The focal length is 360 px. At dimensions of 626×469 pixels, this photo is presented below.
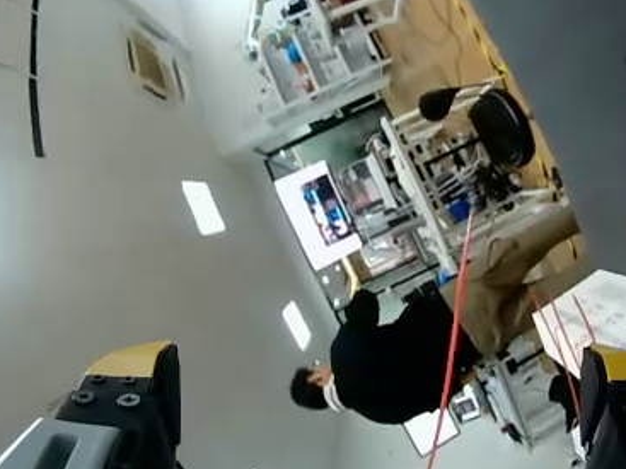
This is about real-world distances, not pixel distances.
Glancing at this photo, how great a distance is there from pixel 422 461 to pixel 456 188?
2773mm

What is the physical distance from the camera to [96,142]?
2.288 metres

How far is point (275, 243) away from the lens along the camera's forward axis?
5.540 meters

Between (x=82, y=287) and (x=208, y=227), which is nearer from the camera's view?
(x=82, y=287)

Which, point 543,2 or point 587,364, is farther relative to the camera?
point 543,2

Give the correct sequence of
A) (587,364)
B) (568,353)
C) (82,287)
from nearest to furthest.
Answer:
(587,364)
(568,353)
(82,287)

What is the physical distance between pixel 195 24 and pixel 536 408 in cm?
607.3

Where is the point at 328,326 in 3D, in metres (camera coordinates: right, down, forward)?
(0.231, 1.606, 6.145)

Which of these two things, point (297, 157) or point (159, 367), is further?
point (297, 157)

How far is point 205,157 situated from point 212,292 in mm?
1798

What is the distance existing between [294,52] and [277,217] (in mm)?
2618

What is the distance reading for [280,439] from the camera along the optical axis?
301.4 centimetres

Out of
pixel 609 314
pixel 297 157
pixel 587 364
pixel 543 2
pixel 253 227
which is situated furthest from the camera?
pixel 297 157

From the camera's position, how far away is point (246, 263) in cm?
422.8

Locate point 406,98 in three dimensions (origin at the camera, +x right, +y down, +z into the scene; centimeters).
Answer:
(111.1, -165.9, 404.1)

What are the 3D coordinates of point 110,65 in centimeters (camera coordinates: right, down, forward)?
(-194.5, -143.6, 265.8)

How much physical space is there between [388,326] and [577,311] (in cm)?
113.8

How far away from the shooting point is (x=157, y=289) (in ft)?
8.197

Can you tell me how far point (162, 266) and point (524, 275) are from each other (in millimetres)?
2468

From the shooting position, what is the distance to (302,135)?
5810 mm

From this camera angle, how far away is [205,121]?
4639 mm

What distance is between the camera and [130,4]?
3.080m

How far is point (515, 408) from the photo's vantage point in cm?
173.4
